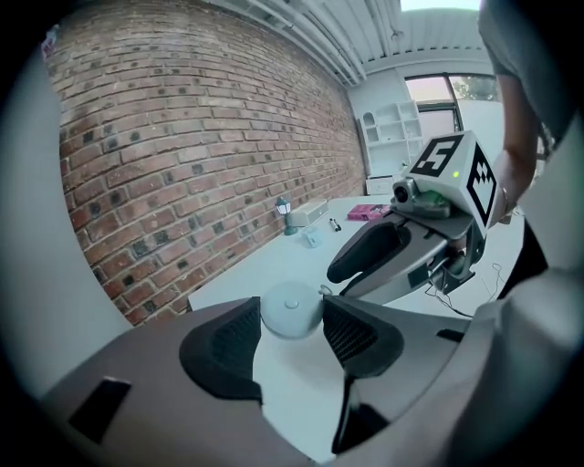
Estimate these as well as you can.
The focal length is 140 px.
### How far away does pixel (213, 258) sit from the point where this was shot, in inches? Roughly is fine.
19 inches.

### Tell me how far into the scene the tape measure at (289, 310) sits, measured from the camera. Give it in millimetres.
89 millimetres.

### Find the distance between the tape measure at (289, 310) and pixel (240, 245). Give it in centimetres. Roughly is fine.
53 centimetres.

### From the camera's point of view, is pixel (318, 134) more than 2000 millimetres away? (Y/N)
N.

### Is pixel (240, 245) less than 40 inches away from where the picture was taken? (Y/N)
Y.

